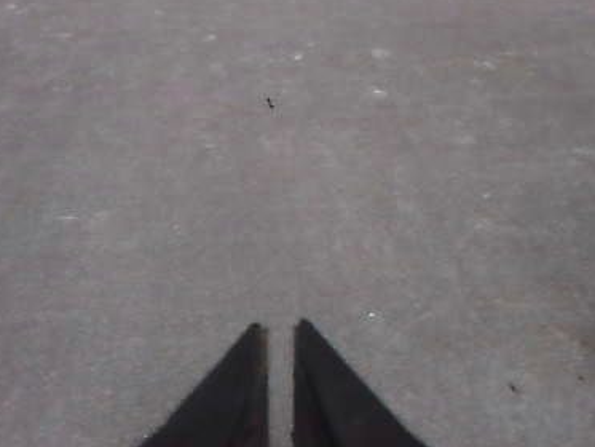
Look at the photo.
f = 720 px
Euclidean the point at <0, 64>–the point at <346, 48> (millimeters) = 259
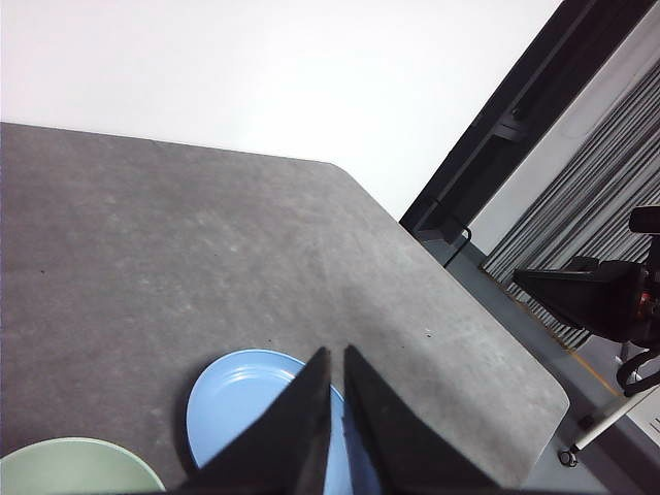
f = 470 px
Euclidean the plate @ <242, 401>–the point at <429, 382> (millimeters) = 332
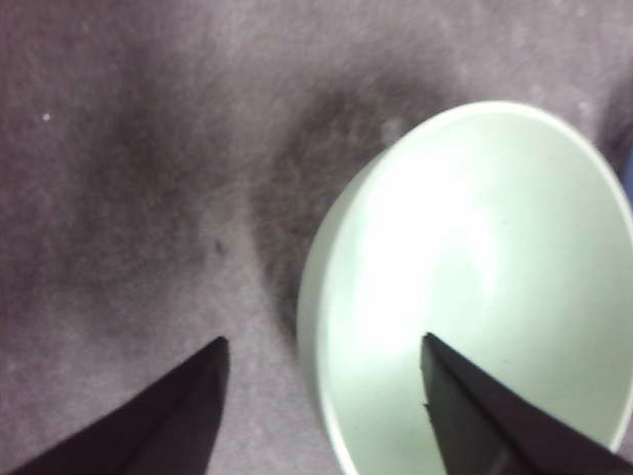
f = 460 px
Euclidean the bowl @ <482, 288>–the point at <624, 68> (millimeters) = 161
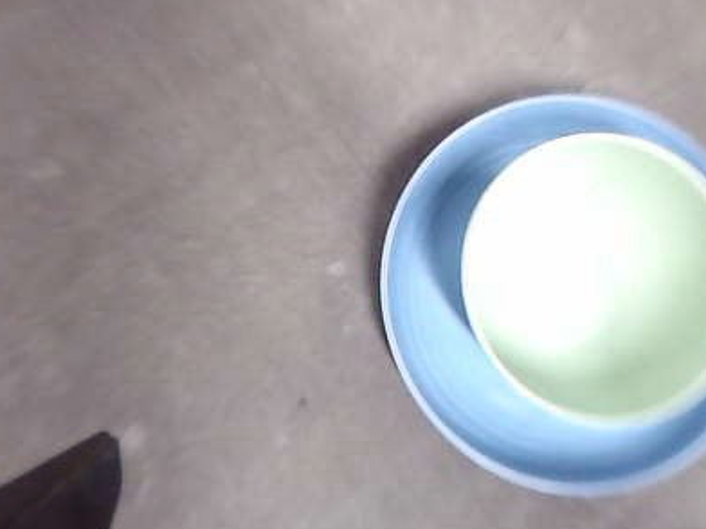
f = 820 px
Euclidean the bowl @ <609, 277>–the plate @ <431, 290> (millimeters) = 97
